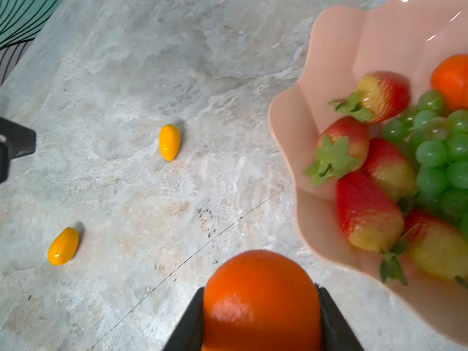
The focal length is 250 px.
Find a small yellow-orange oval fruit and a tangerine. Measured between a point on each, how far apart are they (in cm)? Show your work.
Small yellow-orange oval fruit: at (63, 248), depth: about 28.8 cm
Tangerine: at (262, 306), depth: about 7.3 cm
Gap across the image: about 22.9 cm
Depth gap = 28.8 - 7.3 = 21.5 cm
Total distance = sqrt(gap across the image^2 + depth gap^2) = sqrt(22.9^2 + 21.5^2) = 31.4 cm
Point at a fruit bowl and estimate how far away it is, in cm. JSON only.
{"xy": [440, 18], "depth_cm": 22.4}
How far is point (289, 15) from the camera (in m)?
0.32
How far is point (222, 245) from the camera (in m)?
0.26
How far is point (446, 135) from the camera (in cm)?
18.3
